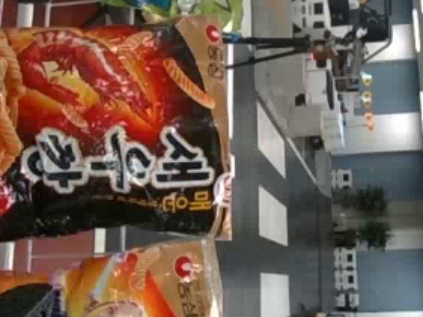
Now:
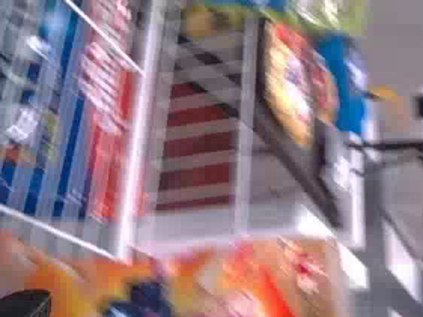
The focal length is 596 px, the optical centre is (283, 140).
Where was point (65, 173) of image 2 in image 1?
out of view
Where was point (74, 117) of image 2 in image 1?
out of view
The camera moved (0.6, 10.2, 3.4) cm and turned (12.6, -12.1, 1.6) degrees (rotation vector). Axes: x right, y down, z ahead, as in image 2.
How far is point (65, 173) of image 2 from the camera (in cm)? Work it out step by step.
Same point in image 1: out of view, so can't triangulate
Estimated depth ~ 43.5 cm
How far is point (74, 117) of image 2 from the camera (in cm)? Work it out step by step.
Same point in image 1: out of view, so can't triangulate
Estimated depth ~ 44.6 cm
